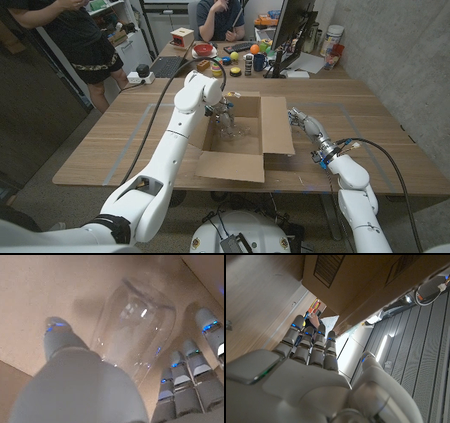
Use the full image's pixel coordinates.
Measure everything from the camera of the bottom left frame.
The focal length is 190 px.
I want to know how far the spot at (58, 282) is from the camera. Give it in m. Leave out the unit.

0.197

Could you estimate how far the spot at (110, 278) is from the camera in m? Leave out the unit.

0.193

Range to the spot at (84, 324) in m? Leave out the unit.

0.214

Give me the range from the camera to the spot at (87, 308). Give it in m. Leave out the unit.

0.207

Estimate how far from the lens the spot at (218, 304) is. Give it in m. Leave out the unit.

0.198

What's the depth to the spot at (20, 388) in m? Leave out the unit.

0.227

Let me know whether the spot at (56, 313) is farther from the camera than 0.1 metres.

Yes.

